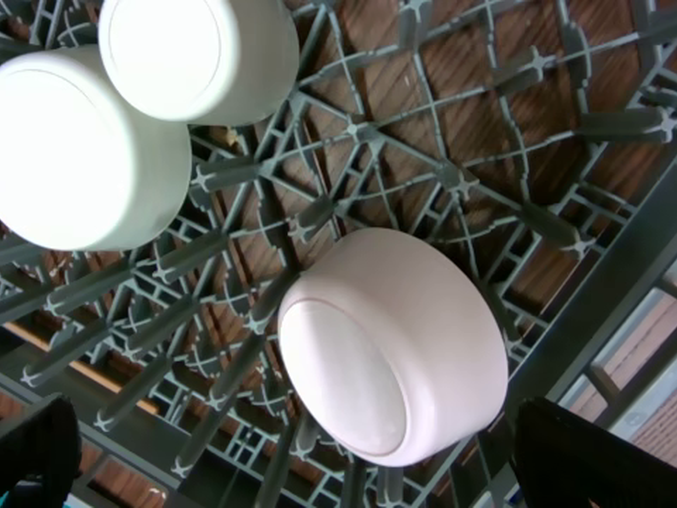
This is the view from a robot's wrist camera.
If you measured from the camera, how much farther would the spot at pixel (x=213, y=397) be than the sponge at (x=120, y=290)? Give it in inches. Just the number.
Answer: Not in the image
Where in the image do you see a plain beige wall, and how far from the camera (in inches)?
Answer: Not in frame
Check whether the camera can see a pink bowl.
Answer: Yes
